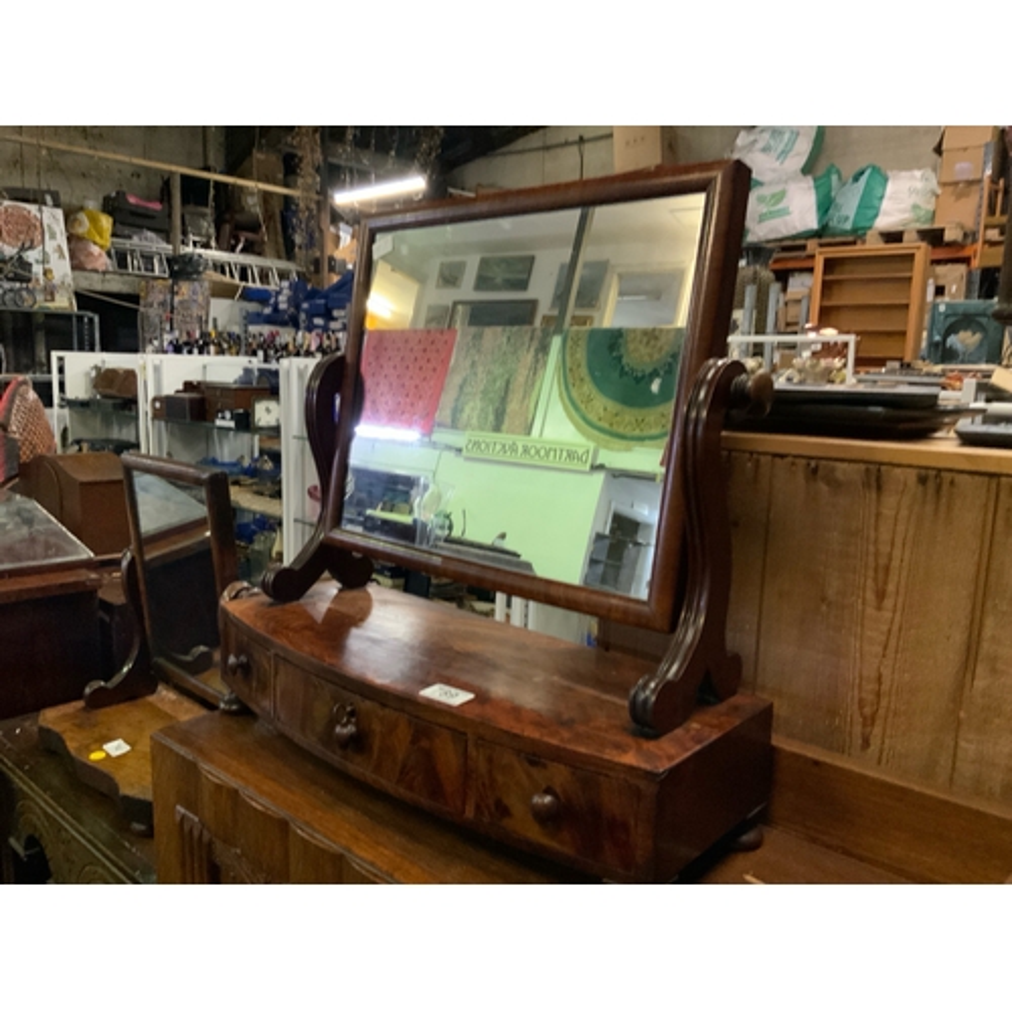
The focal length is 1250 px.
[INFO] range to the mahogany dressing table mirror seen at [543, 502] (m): 1.3
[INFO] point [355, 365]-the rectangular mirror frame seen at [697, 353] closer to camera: rectangular mirror frame seen at [697, 353]
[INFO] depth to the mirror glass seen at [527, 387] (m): 1.3
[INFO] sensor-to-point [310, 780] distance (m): 1.4
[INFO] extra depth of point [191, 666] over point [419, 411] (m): 0.5
